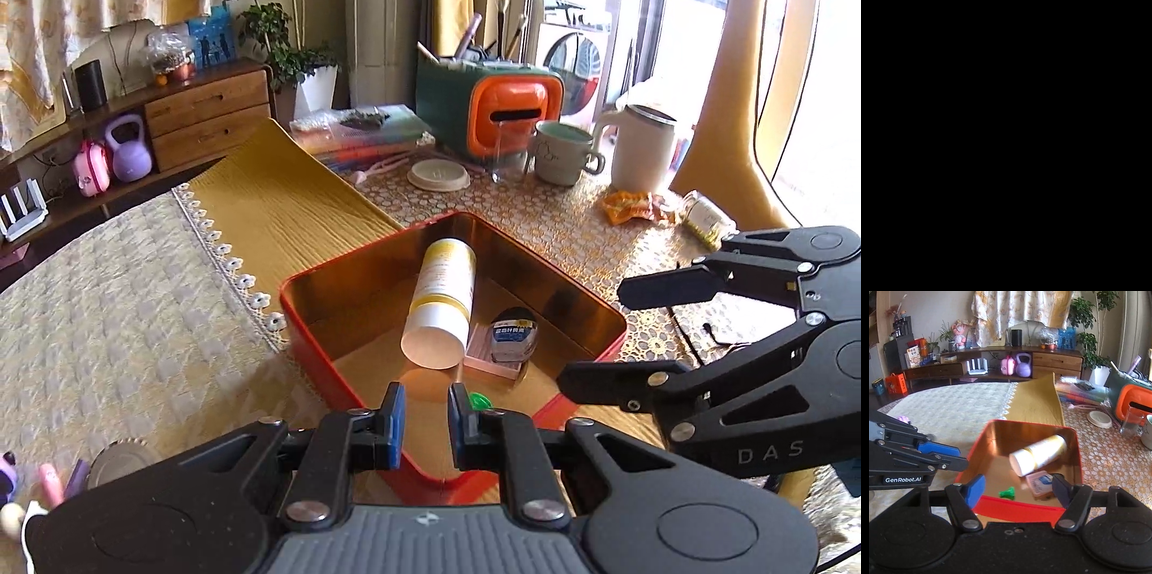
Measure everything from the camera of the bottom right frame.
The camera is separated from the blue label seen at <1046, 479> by 9.9 inches.
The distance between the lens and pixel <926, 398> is 24.6 inches.
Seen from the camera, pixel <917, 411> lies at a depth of 21.2 inches.
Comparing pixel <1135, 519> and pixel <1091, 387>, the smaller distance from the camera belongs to pixel <1135, 519>.
